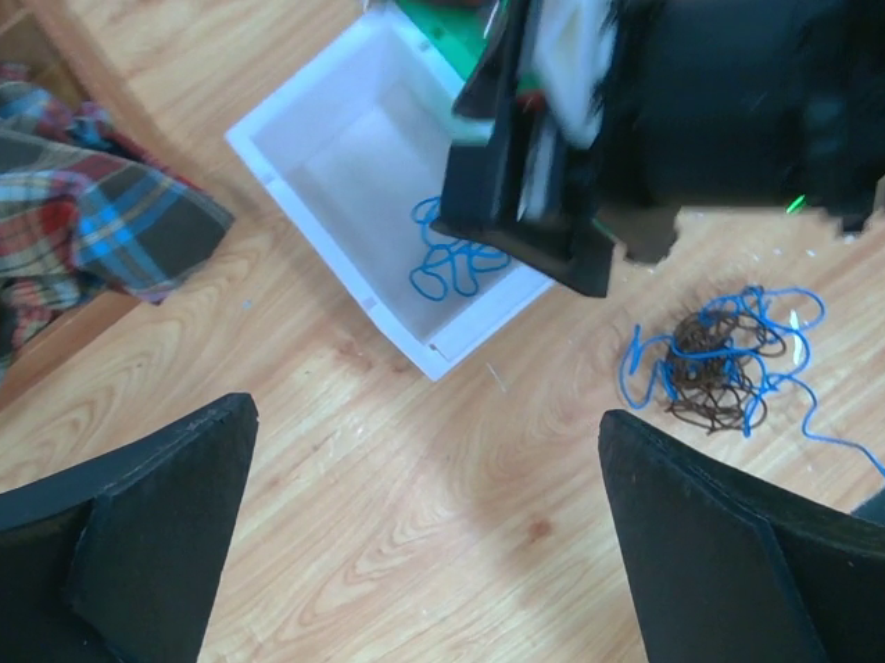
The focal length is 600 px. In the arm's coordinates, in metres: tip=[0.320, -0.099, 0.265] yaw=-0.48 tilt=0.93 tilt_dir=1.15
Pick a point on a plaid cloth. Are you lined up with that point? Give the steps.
Plaid cloth: pixel (7, 211)
Where the gripper would land, going straight down: (459, 387)
Gap right in the image ≈ -0.209 m
Gap up in the image ≈ 0.083 m
Image right, in the arm's axes = (cos(yaw), sin(yaw)) = (cos(-0.48), sin(-0.48)) = (0.887, -0.462)
Image up, in the arm's axes = (-sin(yaw), cos(yaw)) = (0.462, 0.887)
Move = gap right * image right + gap up * image up = -0.209 * (0.887, -0.462) + 0.083 * (0.462, 0.887) = (-0.147, 0.170) m
Target = tip + move = (0.320, -0.099) + (-0.147, 0.170) = (0.173, 0.071) m
Distance to move = sqrt((-0.147)^2 + 0.170^2) = 0.225 m
Lined up (within 0.02 m)? 0.225 >= 0.02, so no
